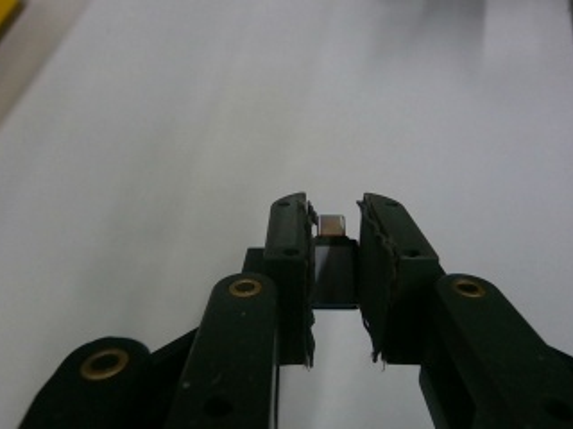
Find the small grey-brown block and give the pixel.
(330, 224)

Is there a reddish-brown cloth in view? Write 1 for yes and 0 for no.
0

